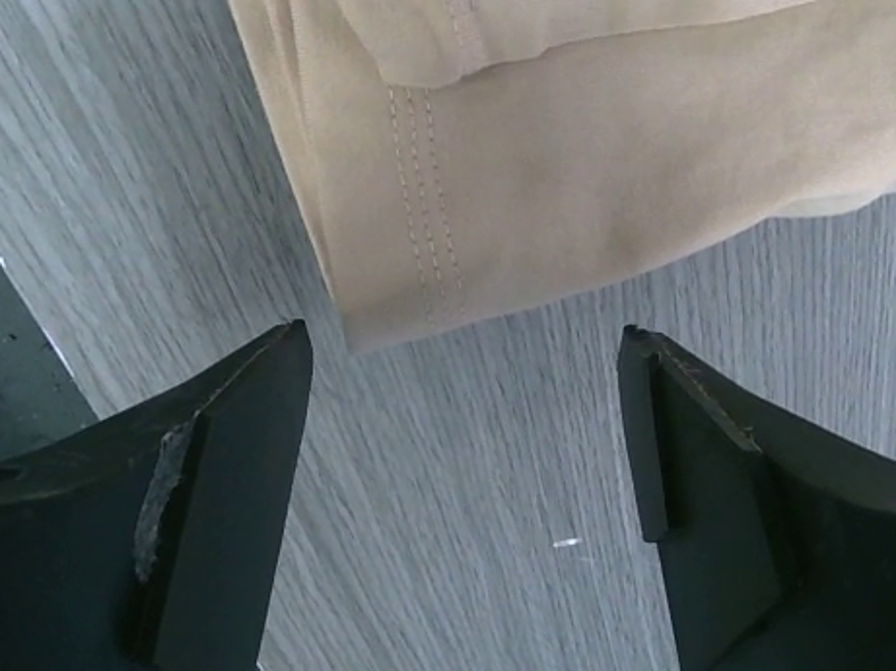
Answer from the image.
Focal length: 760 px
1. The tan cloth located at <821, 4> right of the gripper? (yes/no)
Yes
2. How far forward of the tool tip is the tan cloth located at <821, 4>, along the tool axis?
Roughly 0.050 meters ahead of the tips.
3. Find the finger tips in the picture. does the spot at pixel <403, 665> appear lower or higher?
The spot at pixel <403, 665> is lower in the picture.
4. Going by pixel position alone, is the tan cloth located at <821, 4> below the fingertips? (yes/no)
No.
